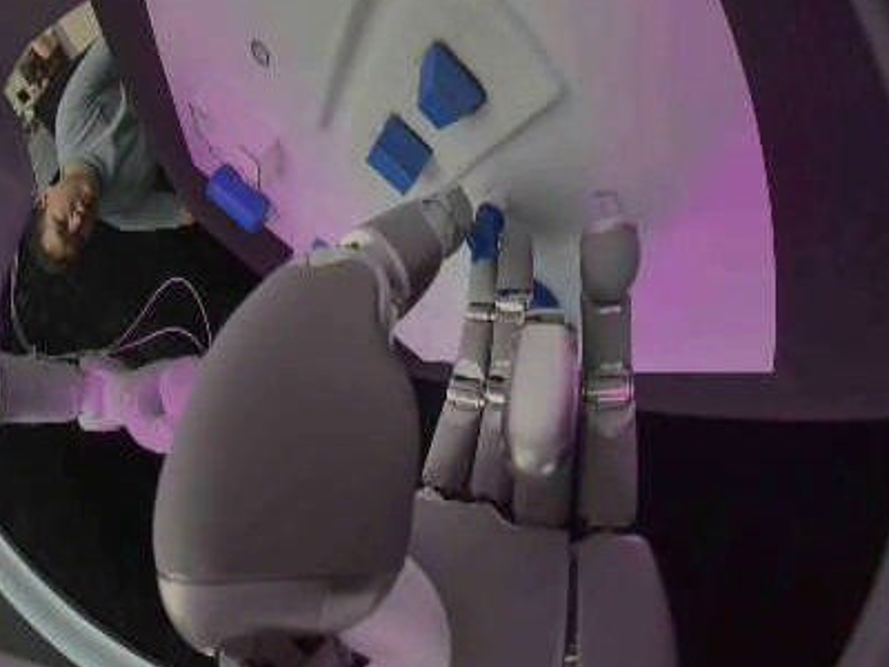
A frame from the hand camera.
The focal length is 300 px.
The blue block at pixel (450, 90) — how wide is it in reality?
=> about 0.019 m
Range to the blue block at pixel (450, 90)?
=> about 0.082 m
